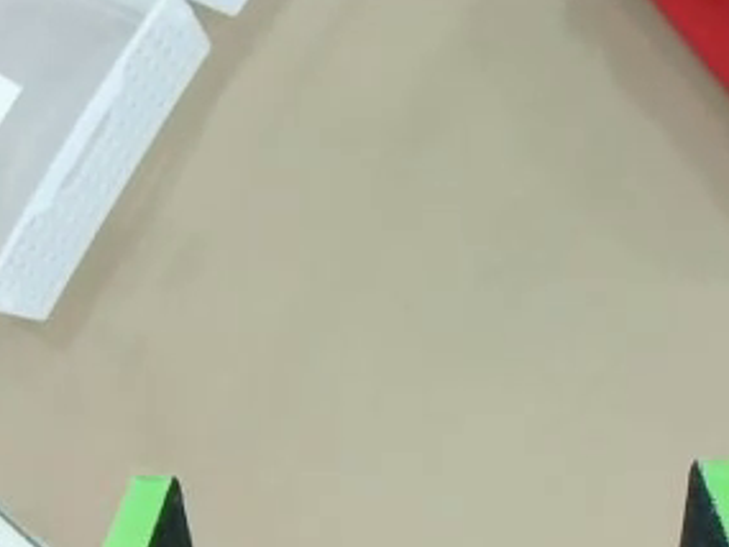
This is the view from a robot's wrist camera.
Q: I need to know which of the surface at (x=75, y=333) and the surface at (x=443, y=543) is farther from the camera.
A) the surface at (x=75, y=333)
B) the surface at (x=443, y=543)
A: A
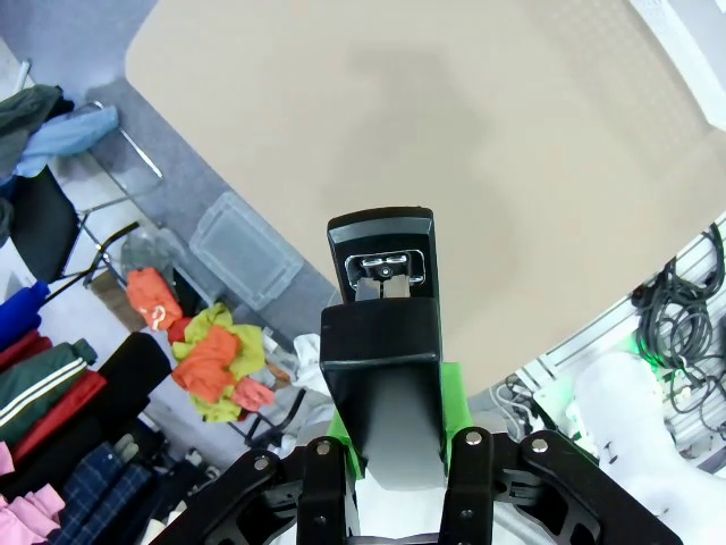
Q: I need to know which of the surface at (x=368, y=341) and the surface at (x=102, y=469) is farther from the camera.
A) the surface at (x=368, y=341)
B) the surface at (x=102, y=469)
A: B
